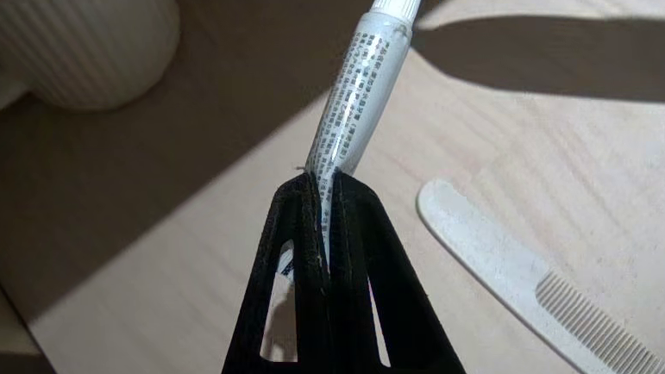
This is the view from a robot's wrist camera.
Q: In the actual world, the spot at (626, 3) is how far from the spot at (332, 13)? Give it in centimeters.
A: 14.7 centimeters
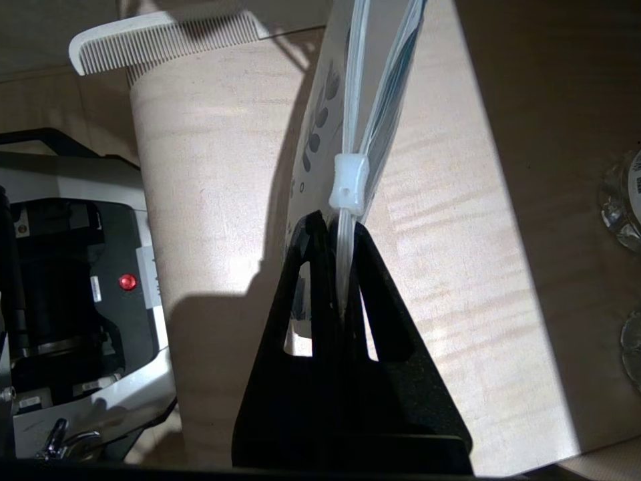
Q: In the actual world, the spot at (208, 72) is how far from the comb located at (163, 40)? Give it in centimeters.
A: 2.9 centimeters
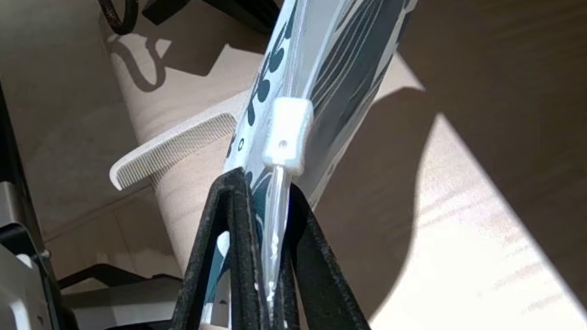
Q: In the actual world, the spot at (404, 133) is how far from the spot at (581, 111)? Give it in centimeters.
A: 11.2 centimeters
